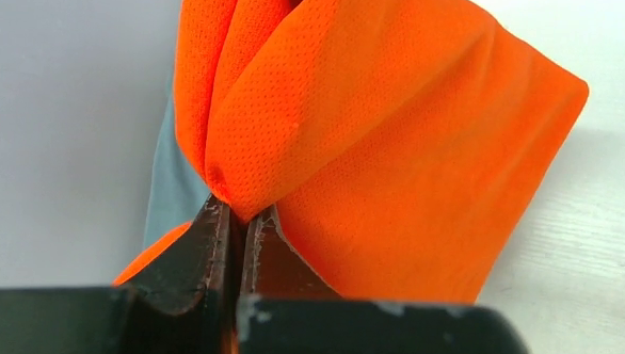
distance from pixel column 329, row 183 to pixel column 320, row 25 (cm)? Digits only. -> 5.1
Find the distance between pixel column 573, row 284 and the camera. (Unit: cm) Digits only. -> 36.5
How far is pixel column 620, row 122 from me, looking through this camera (cm)? Digits only. -> 36.9
